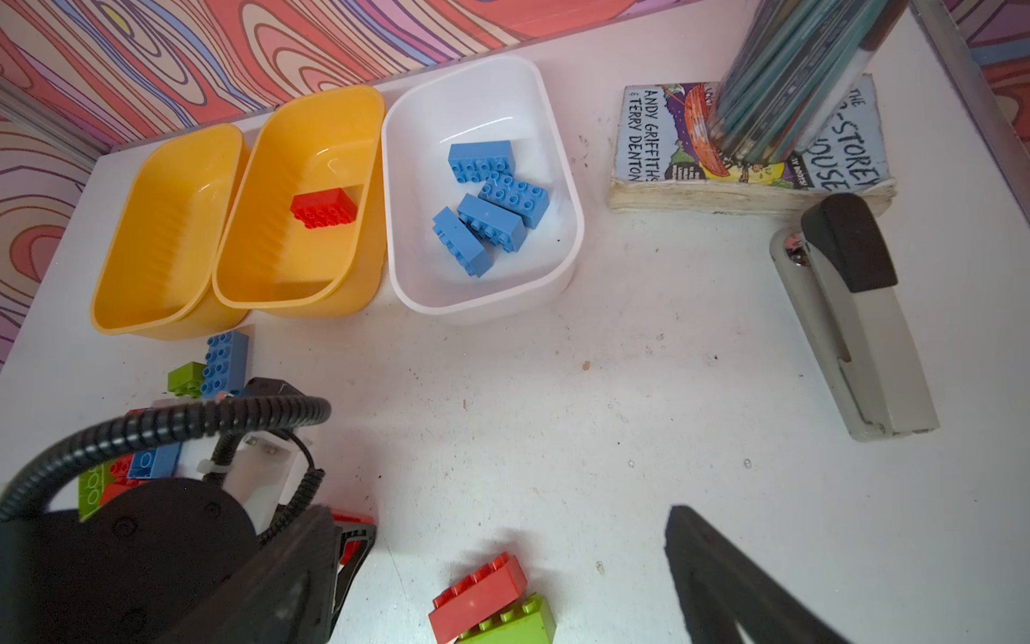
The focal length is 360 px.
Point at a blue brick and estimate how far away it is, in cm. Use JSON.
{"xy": [473, 159], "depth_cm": 36.2}
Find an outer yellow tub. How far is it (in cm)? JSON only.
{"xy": [155, 298], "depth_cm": 44.5}
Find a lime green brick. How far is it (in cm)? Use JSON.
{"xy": [534, 615], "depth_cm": 22.9}
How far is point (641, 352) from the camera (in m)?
0.295
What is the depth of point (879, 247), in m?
0.225
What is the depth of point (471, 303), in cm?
27.5
